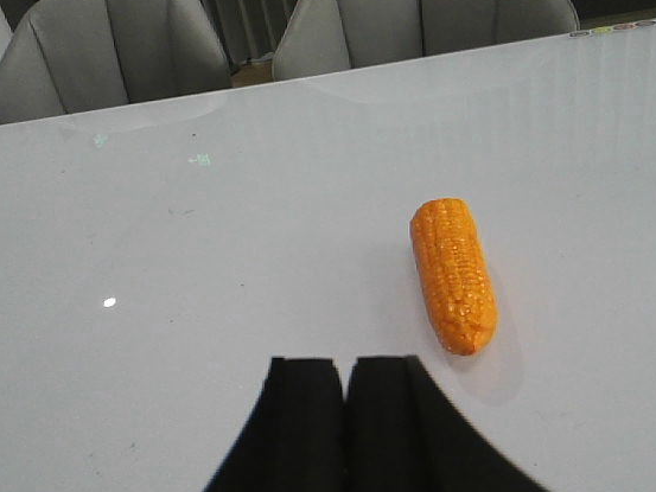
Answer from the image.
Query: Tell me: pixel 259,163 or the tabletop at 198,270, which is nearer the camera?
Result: the tabletop at 198,270
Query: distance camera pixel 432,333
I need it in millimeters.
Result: 359mm
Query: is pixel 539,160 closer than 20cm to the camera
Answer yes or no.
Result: no
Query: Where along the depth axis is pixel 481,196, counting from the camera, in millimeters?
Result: 485mm
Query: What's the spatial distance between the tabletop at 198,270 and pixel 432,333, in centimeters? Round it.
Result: 20cm
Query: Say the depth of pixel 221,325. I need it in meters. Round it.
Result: 0.41m
